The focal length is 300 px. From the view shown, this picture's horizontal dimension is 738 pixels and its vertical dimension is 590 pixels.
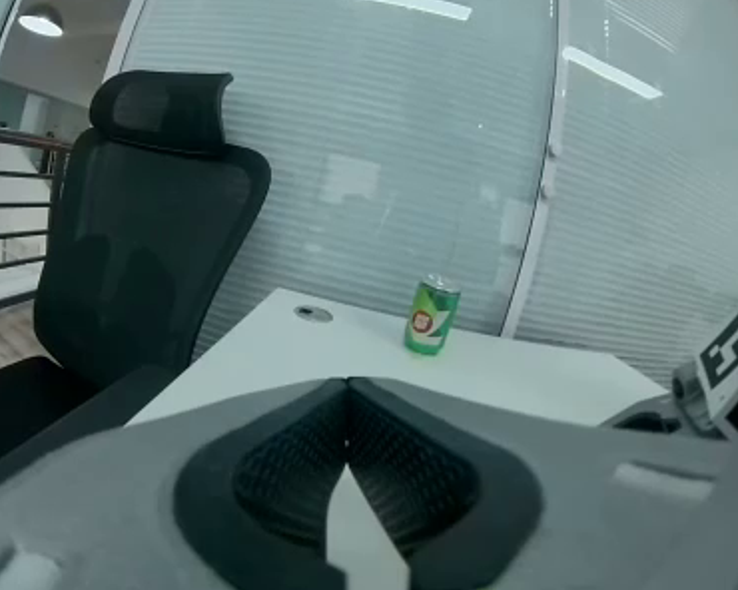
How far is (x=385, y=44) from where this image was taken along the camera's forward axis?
515mm

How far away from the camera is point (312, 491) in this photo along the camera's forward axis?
9.3 cm

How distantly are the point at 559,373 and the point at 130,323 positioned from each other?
0.79 metres

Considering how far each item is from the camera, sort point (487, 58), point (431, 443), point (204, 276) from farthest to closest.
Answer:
1. point (487, 58)
2. point (204, 276)
3. point (431, 443)

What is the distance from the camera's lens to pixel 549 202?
23.91 inches

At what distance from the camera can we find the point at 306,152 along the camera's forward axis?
58.3 cm

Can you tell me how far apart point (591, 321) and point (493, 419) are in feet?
2.64

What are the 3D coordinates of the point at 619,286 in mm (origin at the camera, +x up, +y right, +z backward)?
(-2, 646, -667)

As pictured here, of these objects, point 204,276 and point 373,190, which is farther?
point 373,190

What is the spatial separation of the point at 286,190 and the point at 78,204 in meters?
0.47

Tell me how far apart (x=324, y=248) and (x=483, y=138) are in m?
0.43

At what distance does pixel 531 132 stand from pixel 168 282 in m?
0.81

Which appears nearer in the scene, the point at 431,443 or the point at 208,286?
the point at 431,443

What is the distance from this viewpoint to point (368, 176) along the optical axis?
598 mm

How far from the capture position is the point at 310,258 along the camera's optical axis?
2.113 ft

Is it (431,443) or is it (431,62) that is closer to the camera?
(431,443)

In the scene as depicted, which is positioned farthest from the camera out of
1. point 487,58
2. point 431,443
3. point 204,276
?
point 487,58

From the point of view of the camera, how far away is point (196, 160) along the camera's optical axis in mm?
471

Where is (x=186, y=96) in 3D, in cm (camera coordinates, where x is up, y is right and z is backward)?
(35.3, -33.6, -41.6)

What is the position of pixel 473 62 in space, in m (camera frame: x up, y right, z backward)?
(0.502, 0.244, -0.527)

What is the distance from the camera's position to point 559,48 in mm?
504

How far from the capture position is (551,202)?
60.8 centimetres

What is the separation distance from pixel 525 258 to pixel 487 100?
360mm
